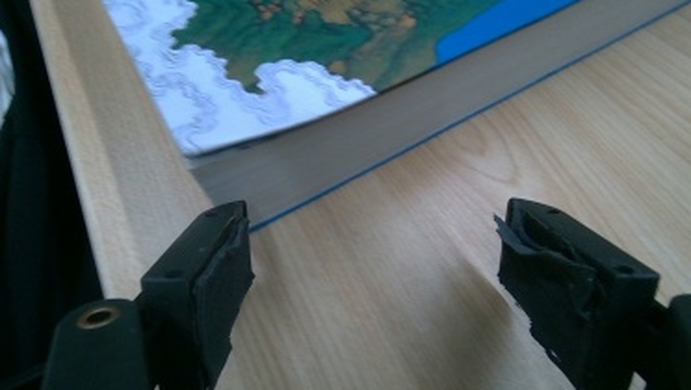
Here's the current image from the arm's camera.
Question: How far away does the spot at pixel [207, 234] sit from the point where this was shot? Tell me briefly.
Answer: The depth of the spot at pixel [207, 234] is 7.4 cm.

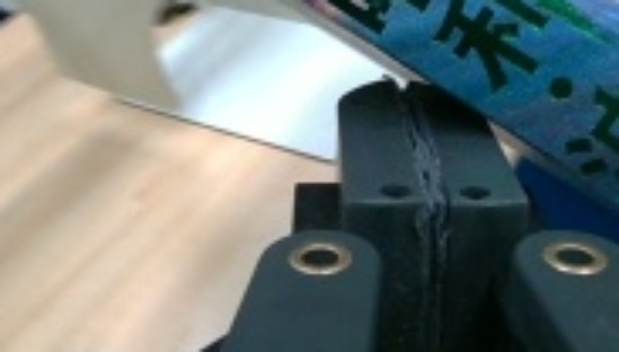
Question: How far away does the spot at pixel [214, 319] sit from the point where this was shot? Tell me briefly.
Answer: The depth of the spot at pixel [214, 319] is 26.6 cm.

